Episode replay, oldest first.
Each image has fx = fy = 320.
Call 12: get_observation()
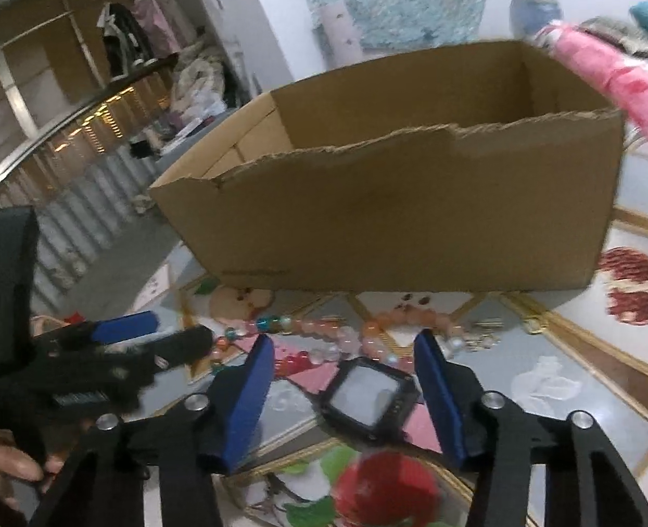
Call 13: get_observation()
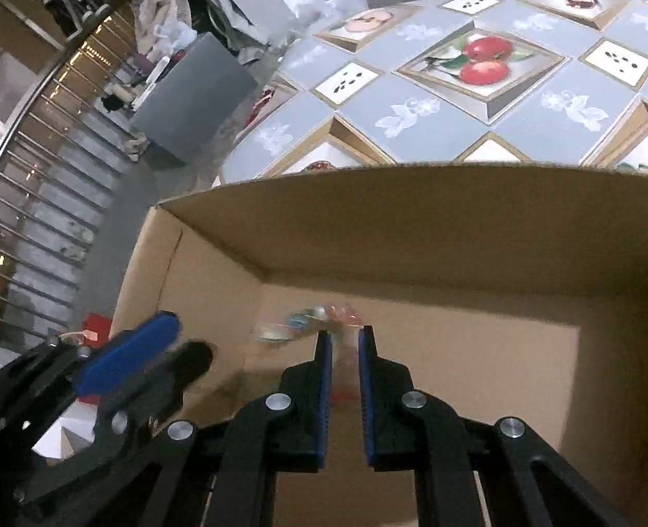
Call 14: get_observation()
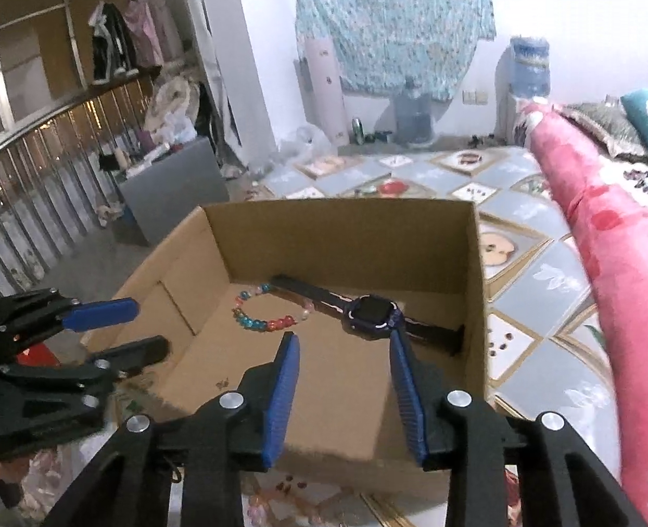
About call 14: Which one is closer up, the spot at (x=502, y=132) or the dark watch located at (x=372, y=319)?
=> dark watch located at (x=372, y=319)
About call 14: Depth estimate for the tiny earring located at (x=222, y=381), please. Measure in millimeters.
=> 292
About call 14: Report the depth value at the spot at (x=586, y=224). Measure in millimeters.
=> 330
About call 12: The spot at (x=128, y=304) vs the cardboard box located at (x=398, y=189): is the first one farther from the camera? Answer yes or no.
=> Yes
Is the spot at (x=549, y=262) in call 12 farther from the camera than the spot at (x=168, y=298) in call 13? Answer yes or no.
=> No
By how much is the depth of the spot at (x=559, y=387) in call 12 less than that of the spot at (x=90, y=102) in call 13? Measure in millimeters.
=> 1548
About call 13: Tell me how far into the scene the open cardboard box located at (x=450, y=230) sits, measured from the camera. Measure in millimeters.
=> 124
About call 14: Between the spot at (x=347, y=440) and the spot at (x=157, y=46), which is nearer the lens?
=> spot at (x=347, y=440)
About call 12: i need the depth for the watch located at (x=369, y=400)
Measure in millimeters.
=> 149
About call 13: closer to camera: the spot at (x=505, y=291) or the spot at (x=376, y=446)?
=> spot at (x=376, y=446)
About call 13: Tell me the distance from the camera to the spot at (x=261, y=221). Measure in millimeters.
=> 167
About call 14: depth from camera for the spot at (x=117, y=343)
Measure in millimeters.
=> 251
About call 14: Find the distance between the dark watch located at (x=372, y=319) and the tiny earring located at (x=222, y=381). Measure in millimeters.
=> 161
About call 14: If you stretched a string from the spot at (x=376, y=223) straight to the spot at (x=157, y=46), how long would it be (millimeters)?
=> 2550
